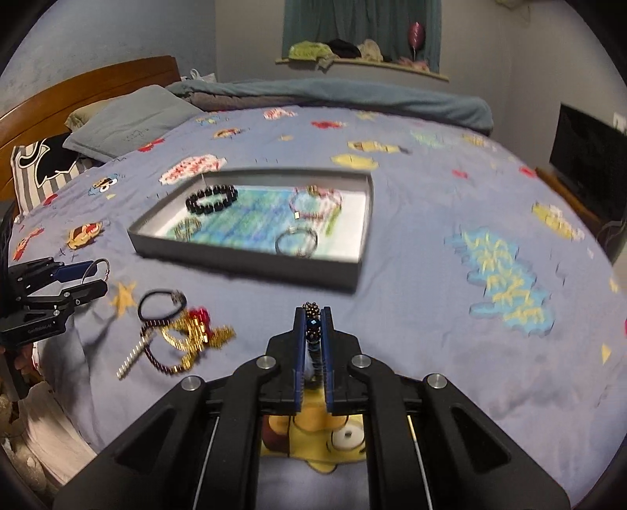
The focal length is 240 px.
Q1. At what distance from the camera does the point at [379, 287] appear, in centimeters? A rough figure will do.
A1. roughly 21 centimeters

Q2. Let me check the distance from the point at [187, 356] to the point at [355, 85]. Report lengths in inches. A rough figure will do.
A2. roughly 50 inches

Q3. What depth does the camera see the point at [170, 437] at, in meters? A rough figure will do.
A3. roughly 0.04 meters

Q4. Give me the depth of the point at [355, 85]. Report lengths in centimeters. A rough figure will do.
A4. roughly 97 centimeters

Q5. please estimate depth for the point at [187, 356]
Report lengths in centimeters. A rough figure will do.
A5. roughly 16 centimeters

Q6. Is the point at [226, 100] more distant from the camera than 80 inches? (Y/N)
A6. N

